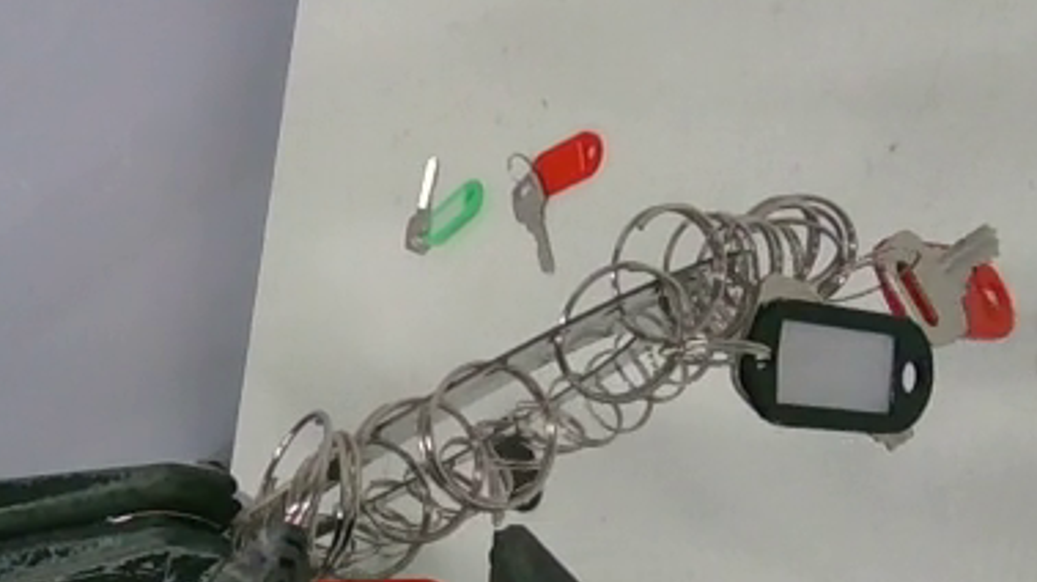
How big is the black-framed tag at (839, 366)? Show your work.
Physical size: about 3.2 cm
Endpoints: (742, 359), (931, 374)
Size in the image = sqrt((931 - 742)^2 + (374 - 359)^2) = 190 px
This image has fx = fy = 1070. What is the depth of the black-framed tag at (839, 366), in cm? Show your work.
Depth = focal length * physical size / size in the image = 1070 * 3.2 / 190 = 18.0 cm
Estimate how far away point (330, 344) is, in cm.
68.4
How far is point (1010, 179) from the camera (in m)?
0.333
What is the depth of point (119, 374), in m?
0.802
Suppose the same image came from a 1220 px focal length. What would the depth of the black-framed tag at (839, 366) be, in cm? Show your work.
Depth = focal length * physical size / size in the image = 1220 * 3.2 / 190 = 20.5 cm
